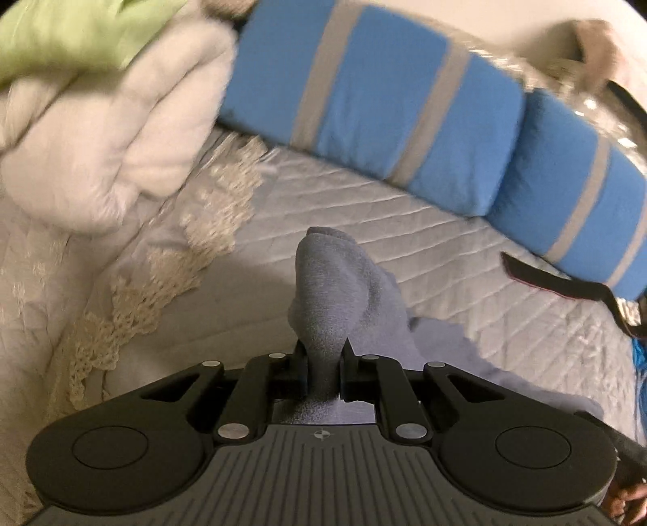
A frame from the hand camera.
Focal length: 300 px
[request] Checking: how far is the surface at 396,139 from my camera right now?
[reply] 49 cm
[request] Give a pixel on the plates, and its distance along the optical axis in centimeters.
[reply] I'd need a view that shows the plates, and this one doesn't.
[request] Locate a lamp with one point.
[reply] There isn't a lamp in this view.
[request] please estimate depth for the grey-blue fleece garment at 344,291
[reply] 13 cm
